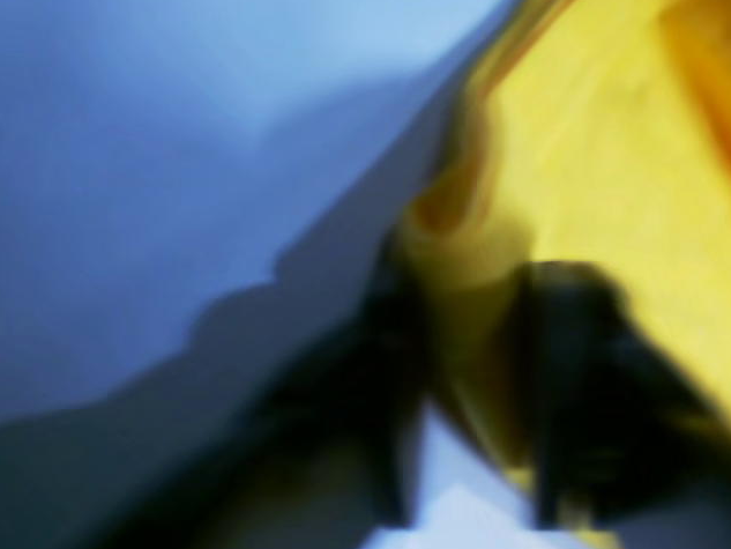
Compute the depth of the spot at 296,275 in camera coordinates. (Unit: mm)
Approximately 111mm.
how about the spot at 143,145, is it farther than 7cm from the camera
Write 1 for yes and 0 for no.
1
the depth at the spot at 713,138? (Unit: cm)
About 14.8cm.
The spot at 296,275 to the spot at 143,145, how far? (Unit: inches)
approx 1.2in
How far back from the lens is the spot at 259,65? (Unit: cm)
The depth is 11.6cm.
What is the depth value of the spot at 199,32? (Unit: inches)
Estimated at 4.4in.
